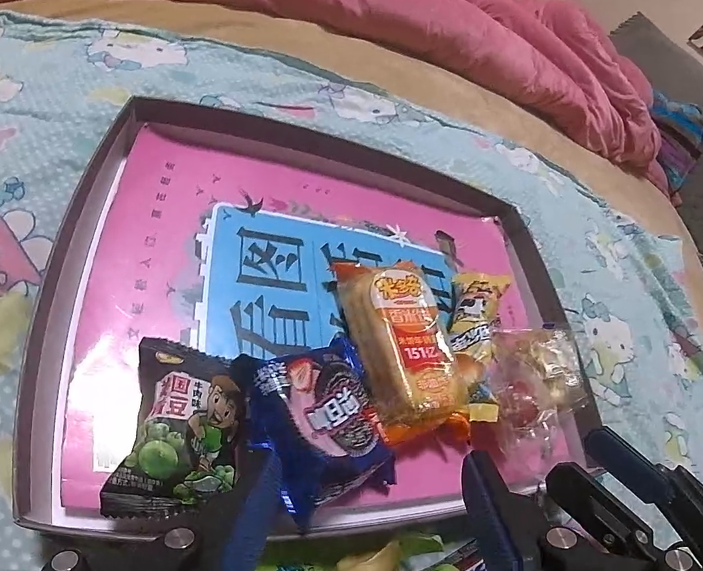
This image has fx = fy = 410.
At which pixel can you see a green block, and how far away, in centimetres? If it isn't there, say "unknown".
unknown
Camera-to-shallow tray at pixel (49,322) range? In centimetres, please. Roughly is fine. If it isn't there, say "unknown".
Roughly 13 centimeters
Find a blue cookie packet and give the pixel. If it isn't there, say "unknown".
(326,415)
